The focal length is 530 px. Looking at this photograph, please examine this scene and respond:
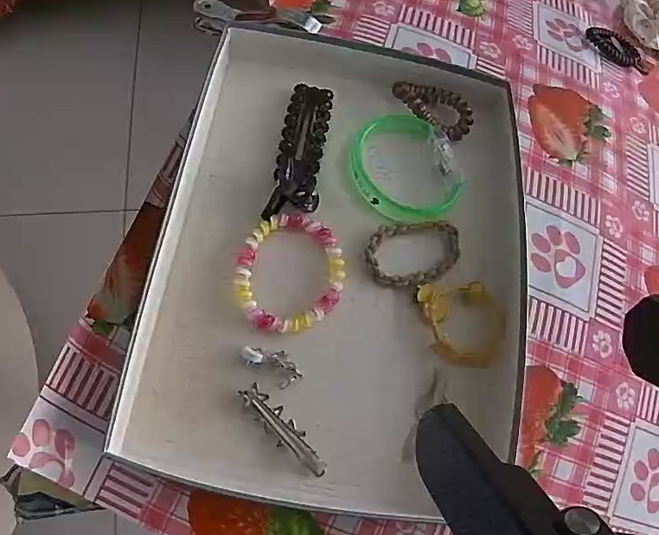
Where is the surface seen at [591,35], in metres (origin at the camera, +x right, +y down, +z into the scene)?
(0.274, -0.219, 0.450)

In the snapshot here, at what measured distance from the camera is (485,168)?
36.4 cm

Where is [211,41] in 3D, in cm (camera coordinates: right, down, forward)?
(-23.6, -48.8, 105.3)

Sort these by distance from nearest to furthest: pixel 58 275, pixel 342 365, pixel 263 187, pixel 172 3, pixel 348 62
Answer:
pixel 342 365
pixel 263 187
pixel 348 62
pixel 58 275
pixel 172 3

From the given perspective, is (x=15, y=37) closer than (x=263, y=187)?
No

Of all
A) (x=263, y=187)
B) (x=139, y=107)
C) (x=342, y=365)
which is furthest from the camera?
(x=139, y=107)

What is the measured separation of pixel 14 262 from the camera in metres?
0.82

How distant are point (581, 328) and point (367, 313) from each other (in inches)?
6.23

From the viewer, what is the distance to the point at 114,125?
0.94 metres

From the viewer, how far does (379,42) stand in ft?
1.33

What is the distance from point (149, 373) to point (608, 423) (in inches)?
11.81

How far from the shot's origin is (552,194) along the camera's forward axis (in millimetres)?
376

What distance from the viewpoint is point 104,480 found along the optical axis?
9.97 inches

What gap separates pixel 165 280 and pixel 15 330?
455mm

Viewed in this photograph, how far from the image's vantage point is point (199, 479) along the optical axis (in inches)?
9.67

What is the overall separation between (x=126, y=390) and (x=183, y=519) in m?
0.08

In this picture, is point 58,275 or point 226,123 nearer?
point 226,123

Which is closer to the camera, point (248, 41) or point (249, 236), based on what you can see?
point (249, 236)

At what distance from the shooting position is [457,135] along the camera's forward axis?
1.192 feet

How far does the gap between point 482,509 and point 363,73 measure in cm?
33.6

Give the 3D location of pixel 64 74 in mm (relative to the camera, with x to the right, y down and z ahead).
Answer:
(-539, -411, 964)

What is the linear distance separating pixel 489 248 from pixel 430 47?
0.18 metres

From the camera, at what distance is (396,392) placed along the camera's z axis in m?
0.30
